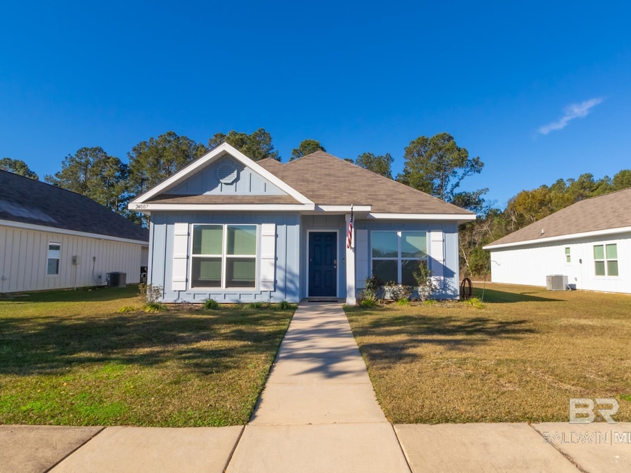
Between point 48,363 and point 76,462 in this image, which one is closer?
point 76,462

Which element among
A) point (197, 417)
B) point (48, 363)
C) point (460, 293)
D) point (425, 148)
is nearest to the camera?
point (197, 417)

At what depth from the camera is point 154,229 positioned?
10259 mm

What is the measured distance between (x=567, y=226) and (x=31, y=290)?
77.6 feet

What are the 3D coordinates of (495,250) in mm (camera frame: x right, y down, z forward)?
(12415, 976, 24963)

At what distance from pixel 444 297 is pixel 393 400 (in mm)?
8123

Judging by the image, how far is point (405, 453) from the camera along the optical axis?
8.62 feet

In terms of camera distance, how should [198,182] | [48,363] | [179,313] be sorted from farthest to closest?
[198,182], [179,313], [48,363]

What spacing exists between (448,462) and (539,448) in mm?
761

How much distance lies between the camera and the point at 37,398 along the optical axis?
3.59m

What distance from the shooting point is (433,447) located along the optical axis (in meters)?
2.69

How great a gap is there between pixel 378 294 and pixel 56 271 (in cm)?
1326

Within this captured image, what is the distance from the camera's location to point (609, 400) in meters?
3.43

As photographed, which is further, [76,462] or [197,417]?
[197,417]

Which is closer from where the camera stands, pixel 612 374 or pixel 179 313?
pixel 612 374

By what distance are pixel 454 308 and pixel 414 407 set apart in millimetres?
6884

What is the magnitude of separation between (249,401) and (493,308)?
8.14m

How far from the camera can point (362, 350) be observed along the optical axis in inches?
213

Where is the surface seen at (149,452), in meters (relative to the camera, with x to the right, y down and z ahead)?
(-1.19, 1.55, 2.69)

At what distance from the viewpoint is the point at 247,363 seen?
4.76 metres

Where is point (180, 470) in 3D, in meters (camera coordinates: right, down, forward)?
(-0.89, 1.56, 2.48)

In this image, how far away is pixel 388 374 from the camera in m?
4.29

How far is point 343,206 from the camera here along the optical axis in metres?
10.2
